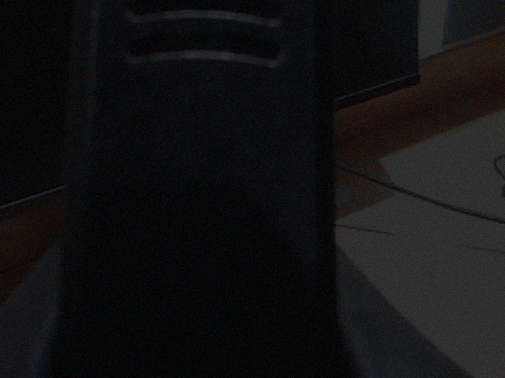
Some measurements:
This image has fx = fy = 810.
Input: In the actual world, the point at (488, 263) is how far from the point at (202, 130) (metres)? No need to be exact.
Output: ~0.76 m
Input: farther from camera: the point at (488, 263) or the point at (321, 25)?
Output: The point at (488, 263)
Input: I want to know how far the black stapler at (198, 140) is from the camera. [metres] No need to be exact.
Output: ~0.10 m
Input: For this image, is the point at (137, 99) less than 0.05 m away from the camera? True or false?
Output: False
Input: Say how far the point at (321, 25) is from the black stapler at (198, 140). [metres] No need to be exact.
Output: ~0.02 m
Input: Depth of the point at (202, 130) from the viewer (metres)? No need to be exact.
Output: ~0.10 m
